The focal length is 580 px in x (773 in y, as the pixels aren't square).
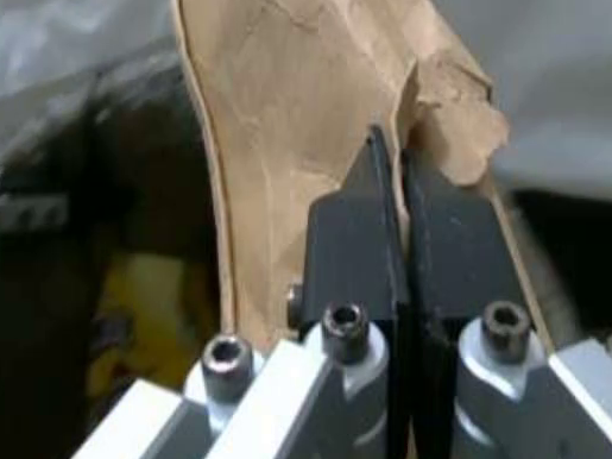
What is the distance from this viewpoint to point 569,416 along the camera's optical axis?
0.237ft

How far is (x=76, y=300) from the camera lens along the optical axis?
0.861 ft

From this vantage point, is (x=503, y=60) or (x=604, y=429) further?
(x=503, y=60)

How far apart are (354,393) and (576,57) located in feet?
1.267

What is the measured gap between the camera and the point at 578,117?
1.377ft

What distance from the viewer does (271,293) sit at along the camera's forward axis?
0.143m

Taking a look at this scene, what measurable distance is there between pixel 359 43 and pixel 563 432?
0.274 feet

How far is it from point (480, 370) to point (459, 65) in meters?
0.075

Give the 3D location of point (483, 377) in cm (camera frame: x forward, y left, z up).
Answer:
(8.3, -2.6, -1.6)

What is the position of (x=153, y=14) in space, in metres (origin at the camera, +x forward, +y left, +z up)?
(0.365, 0.095, 0.101)

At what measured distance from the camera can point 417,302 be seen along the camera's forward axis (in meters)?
0.100

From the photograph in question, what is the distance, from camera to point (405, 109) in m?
0.128

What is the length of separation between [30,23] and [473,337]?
1.140 feet

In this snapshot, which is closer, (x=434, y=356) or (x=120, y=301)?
(x=434, y=356)

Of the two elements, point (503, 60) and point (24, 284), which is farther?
point (503, 60)

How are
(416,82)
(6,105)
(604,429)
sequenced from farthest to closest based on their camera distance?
(6,105) > (416,82) > (604,429)

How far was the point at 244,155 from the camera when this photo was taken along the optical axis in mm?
155

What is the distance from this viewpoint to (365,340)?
3.43 inches

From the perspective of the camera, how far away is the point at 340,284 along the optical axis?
0.097 m

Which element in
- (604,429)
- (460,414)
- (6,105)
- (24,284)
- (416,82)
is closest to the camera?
(604,429)

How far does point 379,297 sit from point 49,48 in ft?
1.088

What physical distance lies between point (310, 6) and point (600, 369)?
0.097 meters

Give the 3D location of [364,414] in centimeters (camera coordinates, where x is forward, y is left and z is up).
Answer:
(8.7, -0.9, -2.1)
